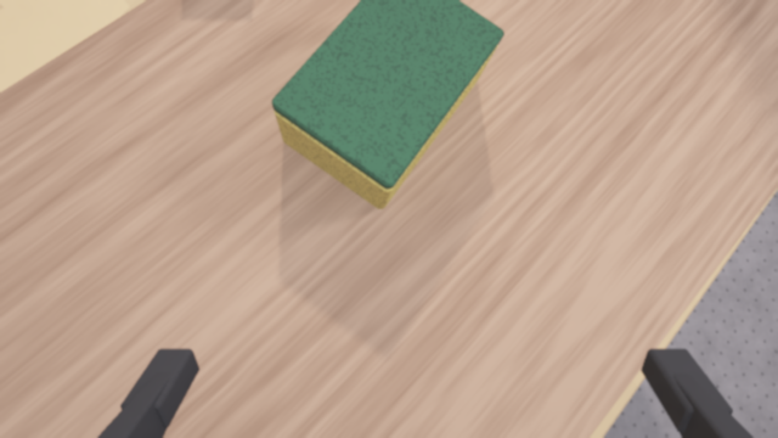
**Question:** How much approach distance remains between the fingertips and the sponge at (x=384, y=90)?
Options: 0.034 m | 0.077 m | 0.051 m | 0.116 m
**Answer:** 0.116 m

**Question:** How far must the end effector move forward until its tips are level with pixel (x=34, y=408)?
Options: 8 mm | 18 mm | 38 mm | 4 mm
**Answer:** 38 mm

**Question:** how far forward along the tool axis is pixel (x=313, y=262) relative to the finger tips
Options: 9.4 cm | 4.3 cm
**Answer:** 9.4 cm

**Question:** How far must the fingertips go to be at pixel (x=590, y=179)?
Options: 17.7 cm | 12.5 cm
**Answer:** 17.7 cm

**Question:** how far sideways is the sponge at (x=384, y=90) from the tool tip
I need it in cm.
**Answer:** 1.2 cm to the left.

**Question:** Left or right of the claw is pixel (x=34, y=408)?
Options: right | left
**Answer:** left

